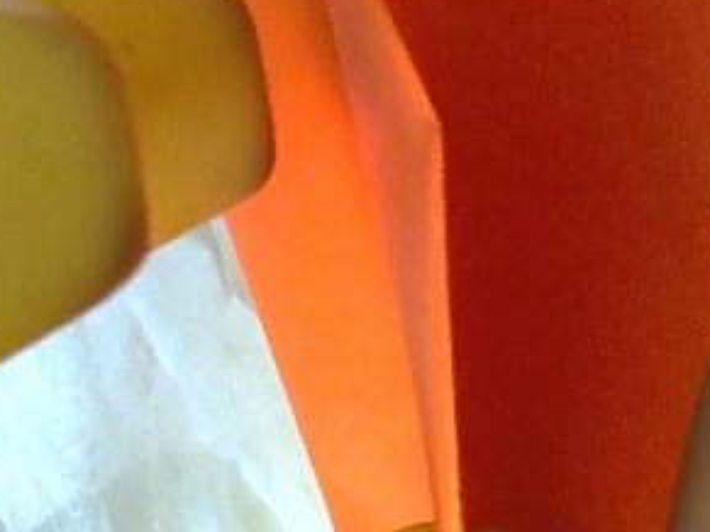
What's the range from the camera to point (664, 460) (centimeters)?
Close to 7.4 centimeters.
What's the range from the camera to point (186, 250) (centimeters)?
Close to 14.2 centimeters.
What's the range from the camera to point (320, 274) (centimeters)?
Close to 10.9 centimeters.
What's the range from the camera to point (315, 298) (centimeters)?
Close to 11.1 centimeters.
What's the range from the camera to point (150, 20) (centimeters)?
Close to 6.8 centimeters.
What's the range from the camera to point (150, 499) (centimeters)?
Close to 18.0 centimeters.
